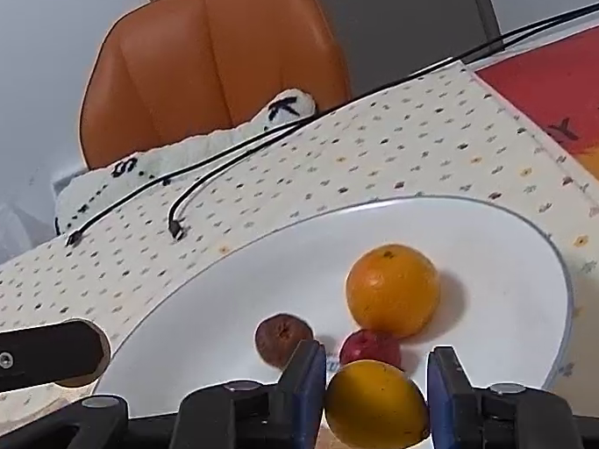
Q: If you reflected this image in a mirror held along its bottom edge, would the reflection show the brown round fruit near (272, 332) to the right or left of the small orange near (394, 285)?
A: Left
Q: If the wrist camera rolled 180 degrees about its lens axis, on which side of the small orange near (394, 285) would the brown round fruit near (272, 332) appear, right or left?
A: Right
